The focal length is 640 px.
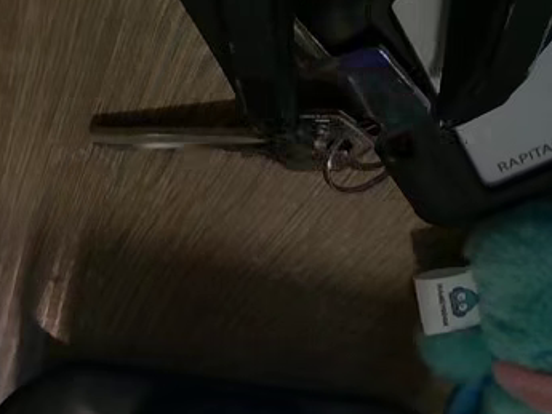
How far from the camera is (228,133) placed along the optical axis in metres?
0.138

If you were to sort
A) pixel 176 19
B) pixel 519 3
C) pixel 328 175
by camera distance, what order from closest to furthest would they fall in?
1. pixel 519 3
2. pixel 176 19
3. pixel 328 175

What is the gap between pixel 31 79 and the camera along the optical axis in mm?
130

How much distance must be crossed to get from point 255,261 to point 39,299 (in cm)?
6.2

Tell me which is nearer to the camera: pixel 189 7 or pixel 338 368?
pixel 189 7

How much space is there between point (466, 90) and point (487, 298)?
0.070 meters

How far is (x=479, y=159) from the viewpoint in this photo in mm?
137

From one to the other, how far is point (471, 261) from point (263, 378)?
92mm

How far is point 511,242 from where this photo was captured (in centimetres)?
14.1

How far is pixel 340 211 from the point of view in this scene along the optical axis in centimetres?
15.7

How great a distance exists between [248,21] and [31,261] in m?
0.114

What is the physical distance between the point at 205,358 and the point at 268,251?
5.5cm

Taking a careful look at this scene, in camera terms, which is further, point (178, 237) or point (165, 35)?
point (178, 237)

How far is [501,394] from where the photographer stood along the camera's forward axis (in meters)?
0.164

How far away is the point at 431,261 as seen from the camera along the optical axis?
17.0 centimetres

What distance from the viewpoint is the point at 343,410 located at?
0.721 feet

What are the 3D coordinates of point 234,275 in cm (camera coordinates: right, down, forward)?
(-1.1, 1.9, 17.5)

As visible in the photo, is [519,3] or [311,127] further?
[311,127]

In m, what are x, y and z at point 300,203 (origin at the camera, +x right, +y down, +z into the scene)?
(0.006, -0.001, 0.155)

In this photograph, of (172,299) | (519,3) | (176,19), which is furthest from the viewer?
(172,299)

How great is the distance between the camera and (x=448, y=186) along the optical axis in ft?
0.468

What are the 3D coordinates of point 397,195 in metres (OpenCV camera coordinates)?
(0.030, -0.003, 0.153)

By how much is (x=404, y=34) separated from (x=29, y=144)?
8.3 cm
